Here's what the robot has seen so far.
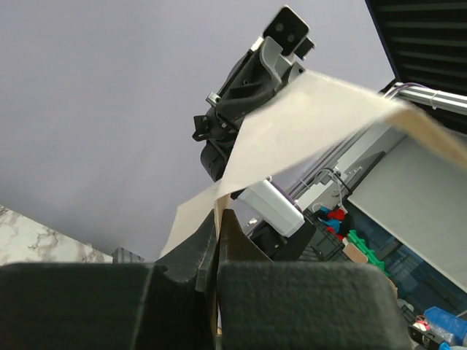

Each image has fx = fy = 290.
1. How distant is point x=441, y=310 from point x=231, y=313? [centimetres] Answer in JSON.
{"answer_cm": 249}
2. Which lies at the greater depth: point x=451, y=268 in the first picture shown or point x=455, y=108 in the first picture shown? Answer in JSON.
{"answer": "point x=451, y=268 in the first picture shown"}
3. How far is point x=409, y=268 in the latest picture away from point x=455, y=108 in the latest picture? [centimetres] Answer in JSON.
{"answer_cm": 217}
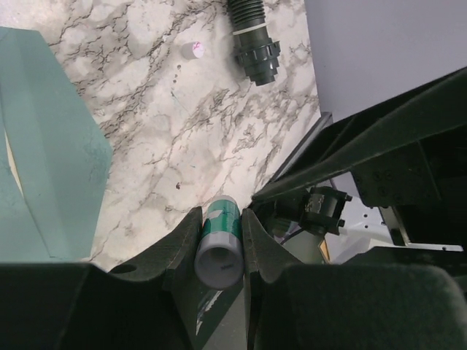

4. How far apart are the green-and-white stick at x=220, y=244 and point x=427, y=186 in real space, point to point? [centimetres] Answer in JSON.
{"answer_cm": 12}
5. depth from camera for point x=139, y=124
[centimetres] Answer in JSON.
{"answer_cm": 34}
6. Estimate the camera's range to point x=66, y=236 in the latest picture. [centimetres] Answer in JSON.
{"answer_cm": 29}
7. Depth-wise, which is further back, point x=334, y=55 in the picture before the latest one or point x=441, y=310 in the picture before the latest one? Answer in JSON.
{"answer": "point x=441, y=310 in the picture before the latest one"}
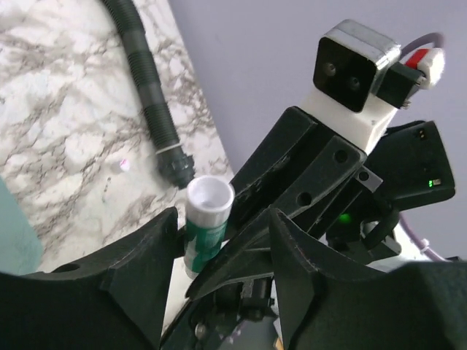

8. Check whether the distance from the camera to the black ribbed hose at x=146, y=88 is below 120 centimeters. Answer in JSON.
{"answer": true}
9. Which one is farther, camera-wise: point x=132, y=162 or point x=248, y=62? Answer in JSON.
{"answer": "point x=248, y=62"}
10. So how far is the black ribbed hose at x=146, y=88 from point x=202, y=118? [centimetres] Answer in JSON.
{"answer_cm": 21}
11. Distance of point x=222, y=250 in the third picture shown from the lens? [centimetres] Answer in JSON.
{"answer_cm": 15}
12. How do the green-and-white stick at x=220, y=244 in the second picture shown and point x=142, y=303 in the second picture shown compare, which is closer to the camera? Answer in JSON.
{"answer": "point x=142, y=303 in the second picture shown"}
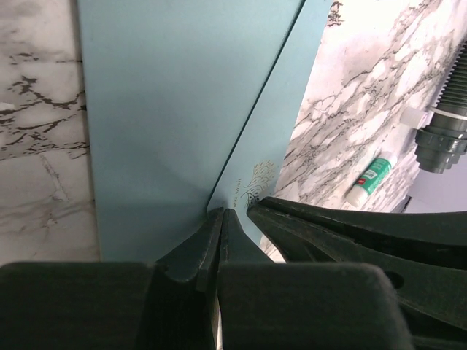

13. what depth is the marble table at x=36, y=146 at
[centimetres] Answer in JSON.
{"answer_cm": 8}
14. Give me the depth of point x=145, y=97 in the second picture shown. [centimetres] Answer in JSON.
{"answer_cm": 34}
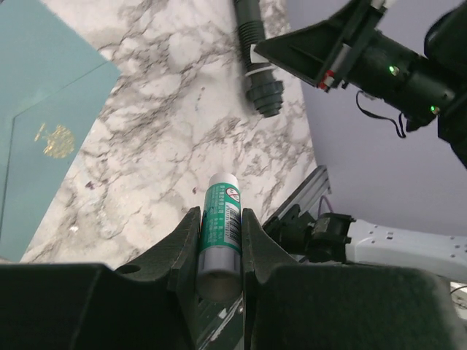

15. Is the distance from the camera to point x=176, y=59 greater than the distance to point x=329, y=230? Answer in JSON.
{"answer": false}
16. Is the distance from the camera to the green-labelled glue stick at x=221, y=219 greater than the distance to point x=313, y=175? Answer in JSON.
{"answer": false}
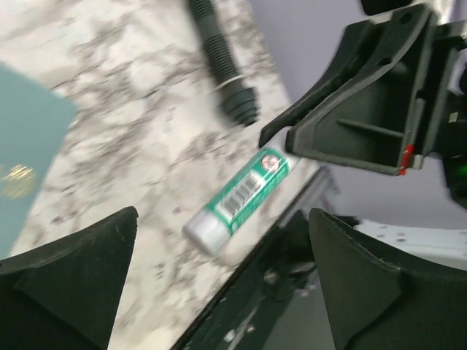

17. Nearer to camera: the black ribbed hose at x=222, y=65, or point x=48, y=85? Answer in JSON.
{"answer": "point x=48, y=85"}
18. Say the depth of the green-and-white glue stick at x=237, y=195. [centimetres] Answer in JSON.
{"answer_cm": 13}
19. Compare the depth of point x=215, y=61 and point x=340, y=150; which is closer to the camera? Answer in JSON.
{"answer": "point x=340, y=150"}
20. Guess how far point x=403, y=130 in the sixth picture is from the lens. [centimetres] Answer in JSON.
{"answer_cm": 17}
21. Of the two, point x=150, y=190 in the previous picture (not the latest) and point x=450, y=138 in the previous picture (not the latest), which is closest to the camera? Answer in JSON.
{"answer": "point x=450, y=138 in the previous picture (not the latest)"}
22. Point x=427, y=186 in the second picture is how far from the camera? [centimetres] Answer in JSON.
{"answer_cm": 15}
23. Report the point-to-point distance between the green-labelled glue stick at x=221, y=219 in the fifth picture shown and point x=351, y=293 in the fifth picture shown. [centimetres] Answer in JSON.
{"answer_cm": 10}
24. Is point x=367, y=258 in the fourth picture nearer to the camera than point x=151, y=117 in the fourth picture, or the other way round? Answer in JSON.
{"answer": "point x=151, y=117 in the fourth picture"}
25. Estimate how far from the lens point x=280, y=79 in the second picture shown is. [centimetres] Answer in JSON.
{"answer_cm": 56}
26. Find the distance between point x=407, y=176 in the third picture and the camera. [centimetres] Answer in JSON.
{"answer_cm": 22}
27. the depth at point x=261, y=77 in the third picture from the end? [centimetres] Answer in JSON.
{"answer_cm": 12}
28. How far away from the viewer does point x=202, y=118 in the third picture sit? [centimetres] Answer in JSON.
{"answer_cm": 72}
